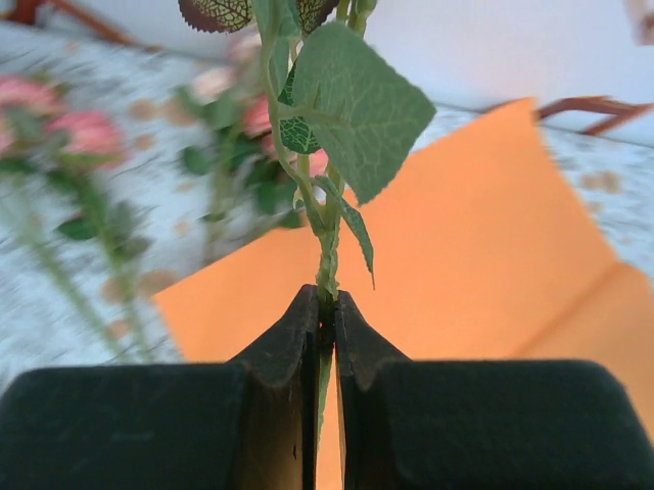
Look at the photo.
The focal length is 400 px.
[INFO] 3D distance between point (36,90) and point (282,234): 26.8 centimeters.
[INFO] distance point (543,330) to point (35,224): 60.1 centimeters.
[INFO] point (543,330) distance to camera: 51.4 centimeters.
[INFO] front-most of point (228,66), point (36,90): Point (36,90).
[INFO] greater camera distance (point (521,195), point (135,131)): Point (521,195).
[INFO] range to point (282,234): 45.8 centimeters.
[INFO] point (35,224) range from camera: 40.0 centimeters.
